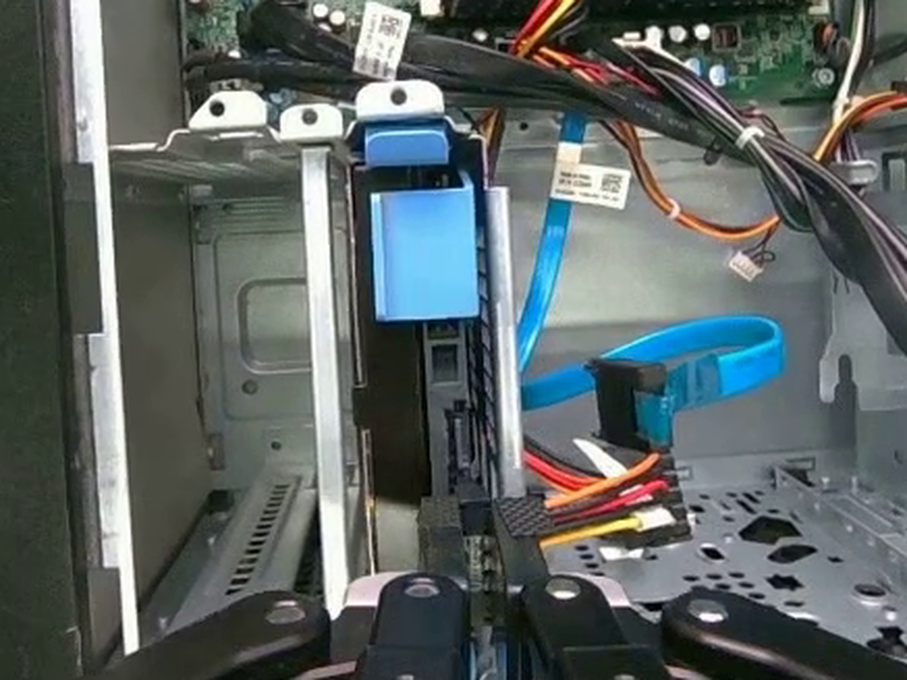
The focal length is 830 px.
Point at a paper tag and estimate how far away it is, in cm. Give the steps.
Location: (580, 181)
Endpoints: (555, 179), (627, 190)
Apparent span = sqrt((627 - 555)^2 + (190 - 179)^2) = 73 px
True span: about 2.3 cm
Depth = focal length * true span / apparent span = 830 * 2.3 / 73 = 26.2 cm
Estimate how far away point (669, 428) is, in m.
0.192
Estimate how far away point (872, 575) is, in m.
0.239
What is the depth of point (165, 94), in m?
0.268
